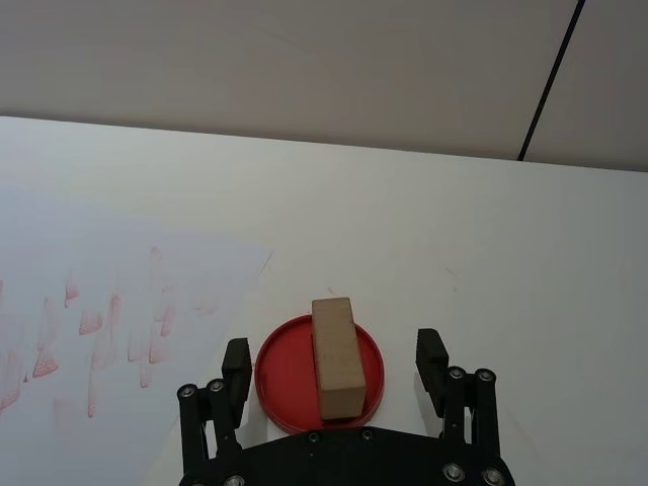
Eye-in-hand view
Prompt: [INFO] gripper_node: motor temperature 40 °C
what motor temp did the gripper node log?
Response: The gripper node logged a motor temperature of 40 °C.

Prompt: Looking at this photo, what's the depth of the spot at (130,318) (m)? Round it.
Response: 0.24 m.

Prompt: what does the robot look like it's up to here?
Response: It looks like the gripper is lined up to grasp the wooden block, possibly to make red prints on the paper.

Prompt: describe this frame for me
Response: A black two-finger gripper is positioned around a wooden block on a round red dish, on a white table with a sheet of paper carrying faint red marks to the left.

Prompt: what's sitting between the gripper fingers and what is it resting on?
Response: A wooden block is resting on a round red dish or lid.

